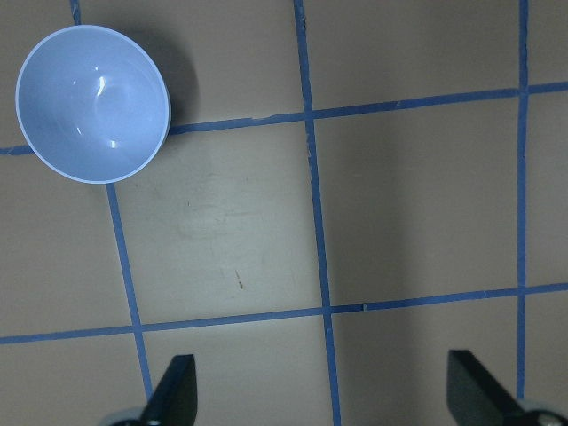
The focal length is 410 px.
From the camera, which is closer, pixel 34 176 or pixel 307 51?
pixel 307 51

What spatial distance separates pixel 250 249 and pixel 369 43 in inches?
10.67

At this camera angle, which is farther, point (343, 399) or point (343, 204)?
point (343, 399)

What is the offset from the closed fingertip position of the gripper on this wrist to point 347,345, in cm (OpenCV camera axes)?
(6.5, 11.0, 36.5)

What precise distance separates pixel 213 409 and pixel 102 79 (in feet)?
1.413

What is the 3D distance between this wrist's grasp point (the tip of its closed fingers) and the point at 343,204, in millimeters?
339

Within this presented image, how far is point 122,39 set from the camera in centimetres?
38.8

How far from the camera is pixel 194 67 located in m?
0.457

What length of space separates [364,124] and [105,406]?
0.492 meters

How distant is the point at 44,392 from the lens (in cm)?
54.3

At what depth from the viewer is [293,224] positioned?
0.493m

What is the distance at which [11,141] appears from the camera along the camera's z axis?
0.475 m

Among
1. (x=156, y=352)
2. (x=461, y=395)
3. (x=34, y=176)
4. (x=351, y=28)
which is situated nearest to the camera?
(x=461, y=395)

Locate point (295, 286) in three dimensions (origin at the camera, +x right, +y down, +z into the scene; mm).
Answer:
(11, 89, 509)

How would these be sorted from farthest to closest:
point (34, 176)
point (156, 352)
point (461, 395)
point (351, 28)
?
point (156, 352), point (34, 176), point (351, 28), point (461, 395)

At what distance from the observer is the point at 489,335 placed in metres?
0.520

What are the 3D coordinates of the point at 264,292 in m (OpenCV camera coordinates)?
(-0.027, 0.097, 0.511)

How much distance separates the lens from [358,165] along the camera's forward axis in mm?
478

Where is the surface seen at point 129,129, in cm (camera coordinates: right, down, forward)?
(-17.6, -9.6, 46.1)

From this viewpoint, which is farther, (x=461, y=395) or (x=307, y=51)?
(x=307, y=51)

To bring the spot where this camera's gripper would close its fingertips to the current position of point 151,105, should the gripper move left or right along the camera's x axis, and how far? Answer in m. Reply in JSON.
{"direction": "left", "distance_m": 0.160}

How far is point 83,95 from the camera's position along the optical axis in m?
0.450

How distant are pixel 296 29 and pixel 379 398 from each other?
0.467 meters

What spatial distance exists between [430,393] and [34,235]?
53.9 centimetres

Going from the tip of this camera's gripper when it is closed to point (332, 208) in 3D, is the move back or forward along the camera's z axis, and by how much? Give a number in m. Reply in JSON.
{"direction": "forward", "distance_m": 0.329}

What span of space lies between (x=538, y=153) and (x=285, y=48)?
0.311m

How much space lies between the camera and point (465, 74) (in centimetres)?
45.6
